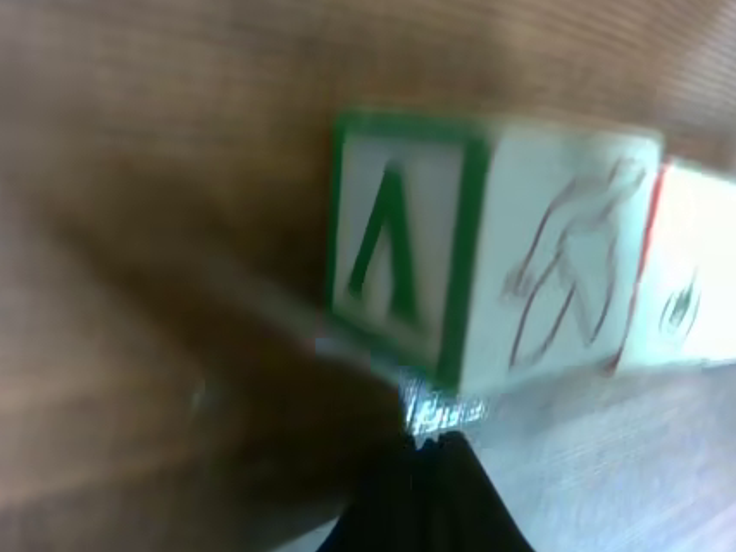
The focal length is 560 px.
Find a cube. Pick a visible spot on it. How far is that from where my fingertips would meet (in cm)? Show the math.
Where the fingertips would meet: at (421, 461), depth: about 9.5 cm
Cube: at (523, 269), depth: about 6.0 cm
Ahead = object depth - fingertip depth = 6.0 - 9.5 = -3.5 cm
Right of the fingertips: about 1.1 cm
Down from the fingertips: about -3.3 cm
Straight-line distance = sqrt(ahead^2 + right^2 + down^2) = sqrt((-3.5)^2 + 1.1^2 + (-3.3)^2) = 4.9 cm
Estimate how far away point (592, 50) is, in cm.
10.3
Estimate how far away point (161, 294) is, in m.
0.066
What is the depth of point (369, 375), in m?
0.089
